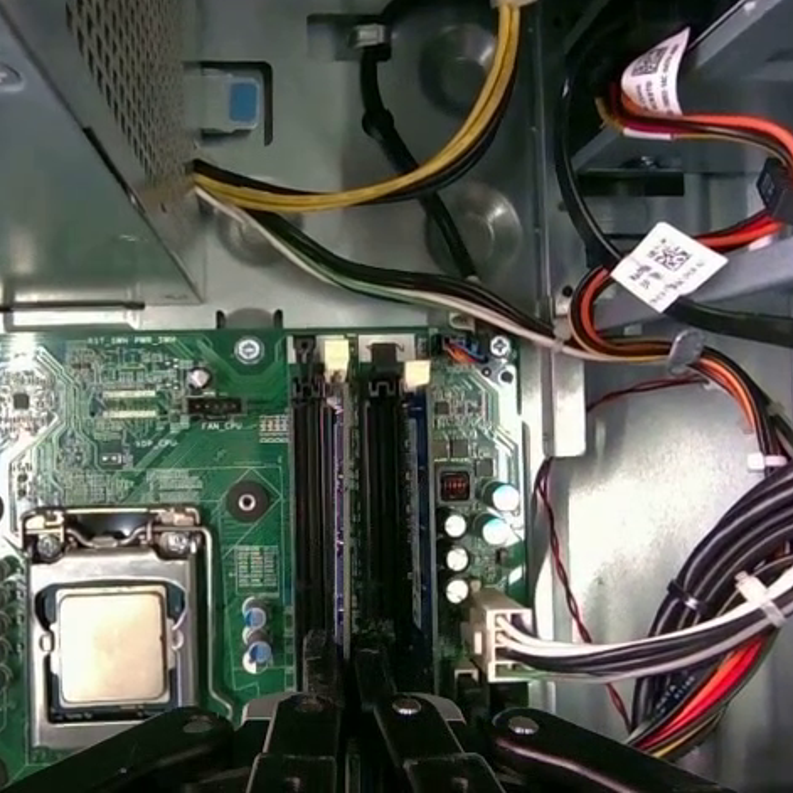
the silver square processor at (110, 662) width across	3.0 cm.
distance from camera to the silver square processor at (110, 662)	18.3 cm.
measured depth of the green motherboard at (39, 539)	18.6 cm.
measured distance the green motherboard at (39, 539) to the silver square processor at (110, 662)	3.9 cm.
